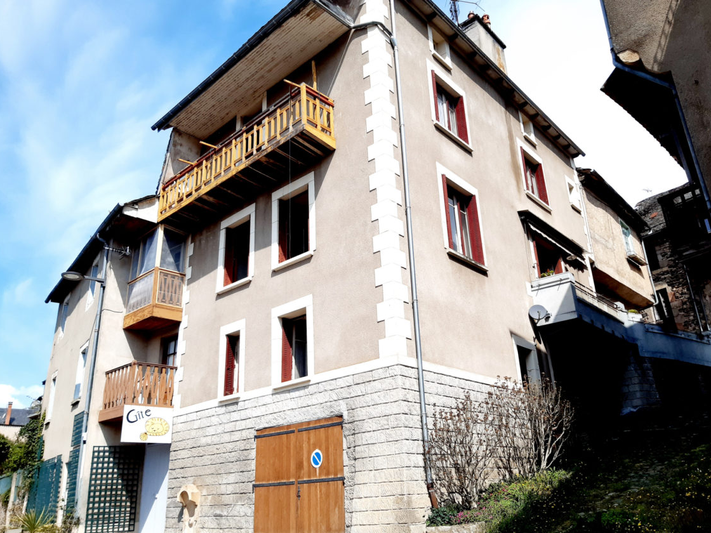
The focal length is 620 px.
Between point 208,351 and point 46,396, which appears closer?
point 208,351

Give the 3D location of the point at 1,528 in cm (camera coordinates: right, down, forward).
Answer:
(-1112, 823, 1941)

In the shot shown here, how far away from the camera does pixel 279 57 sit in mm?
14550

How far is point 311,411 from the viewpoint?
11.5m

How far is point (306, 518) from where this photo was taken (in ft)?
35.8

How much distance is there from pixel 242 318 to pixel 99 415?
16.8 ft

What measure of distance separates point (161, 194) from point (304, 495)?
9.54 meters

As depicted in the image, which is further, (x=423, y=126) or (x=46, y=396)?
(x=46, y=396)

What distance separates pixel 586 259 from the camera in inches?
752

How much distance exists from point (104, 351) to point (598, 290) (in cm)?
1592

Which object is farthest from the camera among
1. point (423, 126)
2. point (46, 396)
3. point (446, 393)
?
point (46, 396)

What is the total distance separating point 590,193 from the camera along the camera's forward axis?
71.4 ft

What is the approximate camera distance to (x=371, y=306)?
11139 mm

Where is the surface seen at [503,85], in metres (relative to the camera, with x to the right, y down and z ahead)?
(4.24, -5.18, 17.57)

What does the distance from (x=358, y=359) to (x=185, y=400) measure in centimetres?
573

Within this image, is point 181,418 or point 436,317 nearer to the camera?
point 436,317

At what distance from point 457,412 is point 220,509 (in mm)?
5389

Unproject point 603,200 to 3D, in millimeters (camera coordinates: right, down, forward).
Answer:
(9084, -2408, 22506)

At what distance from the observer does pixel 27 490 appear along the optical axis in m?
19.9

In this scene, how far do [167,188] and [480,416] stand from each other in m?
10.2

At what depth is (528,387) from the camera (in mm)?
12377

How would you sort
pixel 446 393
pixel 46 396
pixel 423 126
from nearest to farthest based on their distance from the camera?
pixel 446 393 → pixel 423 126 → pixel 46 396

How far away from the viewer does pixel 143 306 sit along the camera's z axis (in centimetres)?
1599
